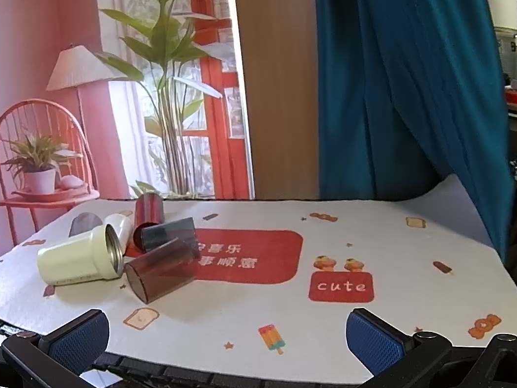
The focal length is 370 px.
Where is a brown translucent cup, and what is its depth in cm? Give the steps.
Location: (166, 268)
Opposite edges: (152, 249), (172, 291)
Span in pixels = √((172 − 152)² + (291 − 249)²) = 47 px
True span ≈ 6.9 cm
Depth = focal length × true span / span in pixels = 370 × 6.9 / 47 = 54.3 cm
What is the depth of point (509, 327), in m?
0.360
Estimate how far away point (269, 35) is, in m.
0.802
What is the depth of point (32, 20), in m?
0.897
